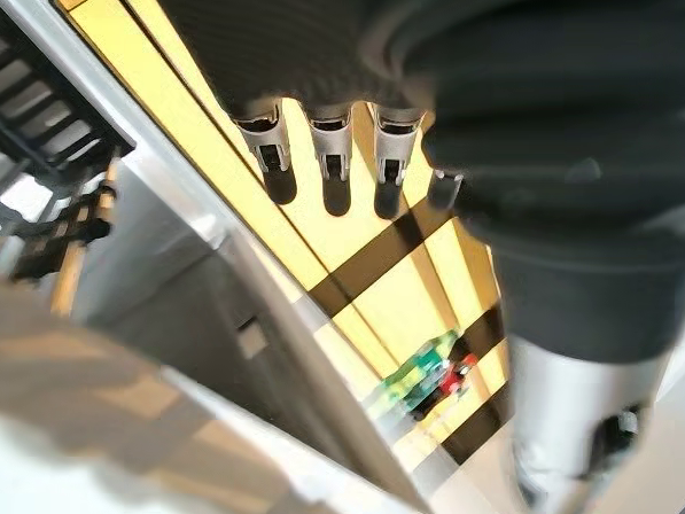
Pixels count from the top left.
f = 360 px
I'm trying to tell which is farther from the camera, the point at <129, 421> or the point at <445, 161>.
the point at <129, 421>
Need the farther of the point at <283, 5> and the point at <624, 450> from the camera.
the point at <624, 450>
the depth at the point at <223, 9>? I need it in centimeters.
7cm
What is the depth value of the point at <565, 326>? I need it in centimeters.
7cm
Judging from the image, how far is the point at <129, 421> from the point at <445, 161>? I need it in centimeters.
11cm
